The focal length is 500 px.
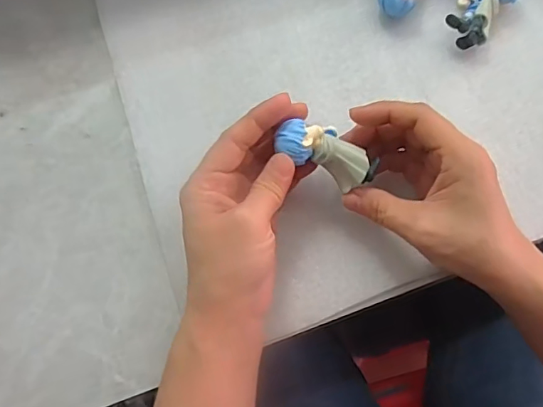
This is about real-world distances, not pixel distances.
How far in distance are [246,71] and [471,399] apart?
0.398 m

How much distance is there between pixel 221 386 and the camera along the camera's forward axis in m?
0.279

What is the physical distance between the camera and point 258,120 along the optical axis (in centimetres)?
28.4

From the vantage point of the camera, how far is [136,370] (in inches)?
12.71

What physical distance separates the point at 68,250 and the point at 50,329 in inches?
1.99

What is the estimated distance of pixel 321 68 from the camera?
0.355m

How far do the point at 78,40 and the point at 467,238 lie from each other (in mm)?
308

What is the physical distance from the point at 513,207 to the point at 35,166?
1.078ft

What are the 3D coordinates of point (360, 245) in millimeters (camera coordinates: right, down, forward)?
(58, 27, 319)

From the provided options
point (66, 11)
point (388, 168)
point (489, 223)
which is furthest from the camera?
point (66, 11)

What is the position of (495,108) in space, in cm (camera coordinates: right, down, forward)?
(15.7, -6.7, 33.7)

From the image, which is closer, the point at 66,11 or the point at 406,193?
the point at 406,193

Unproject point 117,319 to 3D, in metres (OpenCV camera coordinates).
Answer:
(-0.098, 0.075, 0.332)

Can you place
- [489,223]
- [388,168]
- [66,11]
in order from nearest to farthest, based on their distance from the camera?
[489,223] → [388,168] → [66,11]

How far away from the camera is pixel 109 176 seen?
35.3 cm

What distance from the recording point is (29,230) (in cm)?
35.1

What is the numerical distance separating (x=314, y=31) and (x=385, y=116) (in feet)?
0.383

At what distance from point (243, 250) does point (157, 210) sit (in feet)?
0.319

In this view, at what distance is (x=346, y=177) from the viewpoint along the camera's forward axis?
0.975 feet

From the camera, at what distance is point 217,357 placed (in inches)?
10.76

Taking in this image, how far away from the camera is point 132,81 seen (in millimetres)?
363

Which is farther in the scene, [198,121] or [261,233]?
[198,121]
